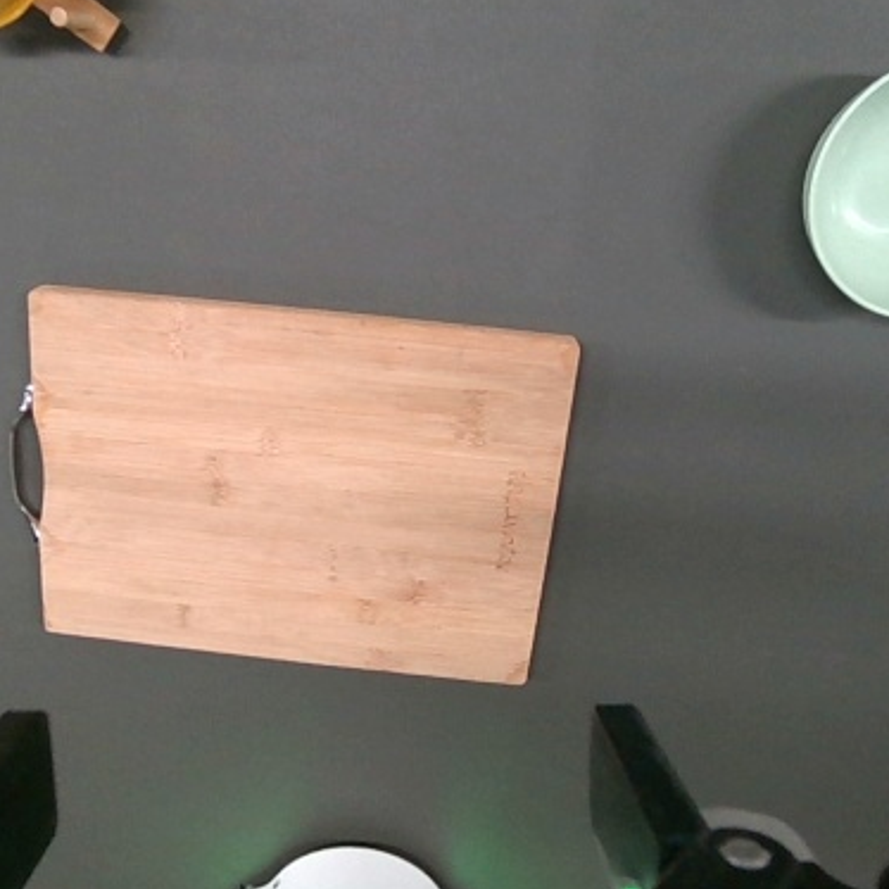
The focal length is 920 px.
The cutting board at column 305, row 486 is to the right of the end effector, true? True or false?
False.
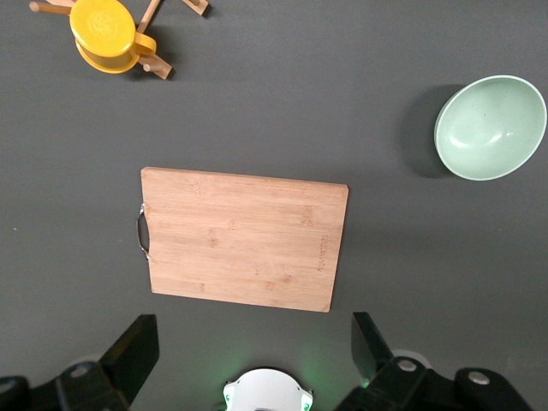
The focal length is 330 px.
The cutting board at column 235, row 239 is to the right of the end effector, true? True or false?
False.
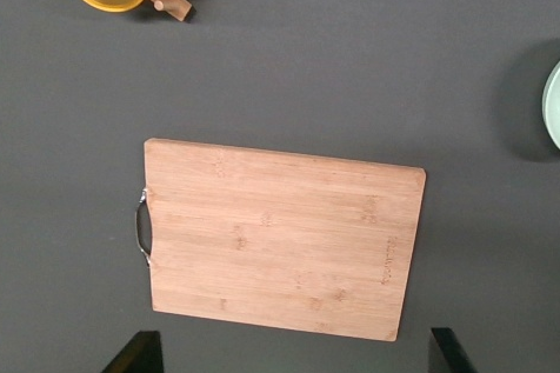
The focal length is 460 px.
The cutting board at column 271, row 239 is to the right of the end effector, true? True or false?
False.
